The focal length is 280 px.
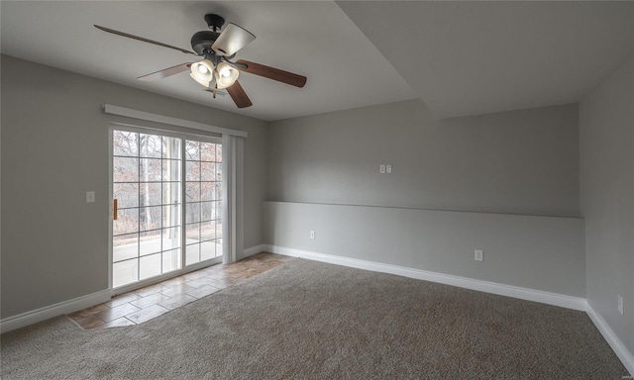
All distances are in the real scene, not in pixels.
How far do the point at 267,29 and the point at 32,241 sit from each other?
293 centimetres

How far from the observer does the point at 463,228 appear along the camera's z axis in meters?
3.45

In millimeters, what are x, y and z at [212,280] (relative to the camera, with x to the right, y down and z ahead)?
(-1397, 1212, 3729)

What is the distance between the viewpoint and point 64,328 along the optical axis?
2561 millimetres

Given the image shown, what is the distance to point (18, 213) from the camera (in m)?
2.56

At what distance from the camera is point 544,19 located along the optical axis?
58.1 inches

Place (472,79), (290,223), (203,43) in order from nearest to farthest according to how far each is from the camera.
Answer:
1. (203,43)
2. (472,79)
3. (290,223)

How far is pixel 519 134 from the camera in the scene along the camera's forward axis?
3.27 m

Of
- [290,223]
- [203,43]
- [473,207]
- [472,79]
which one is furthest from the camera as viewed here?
[290,223]

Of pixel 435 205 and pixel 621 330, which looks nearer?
pixel 621 330

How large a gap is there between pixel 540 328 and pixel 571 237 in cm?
105

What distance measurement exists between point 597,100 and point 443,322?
2443 millimetres

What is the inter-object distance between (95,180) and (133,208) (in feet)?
1.74

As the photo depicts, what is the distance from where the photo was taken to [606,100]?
7.63 ft

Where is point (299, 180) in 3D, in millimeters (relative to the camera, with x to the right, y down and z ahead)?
(-311, -169, 4996)

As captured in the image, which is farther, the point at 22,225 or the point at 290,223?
the point at 290,223

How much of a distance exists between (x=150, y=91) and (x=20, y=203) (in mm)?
1758

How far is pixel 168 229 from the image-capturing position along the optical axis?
3.85 m

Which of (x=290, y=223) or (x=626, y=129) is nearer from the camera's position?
(x=626, y=129)

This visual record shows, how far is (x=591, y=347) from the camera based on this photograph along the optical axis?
2195mm

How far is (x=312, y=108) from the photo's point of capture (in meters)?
4.38

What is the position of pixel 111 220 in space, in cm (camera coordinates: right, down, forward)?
(-237, 35, 321)

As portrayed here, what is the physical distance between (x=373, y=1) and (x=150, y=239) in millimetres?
3707
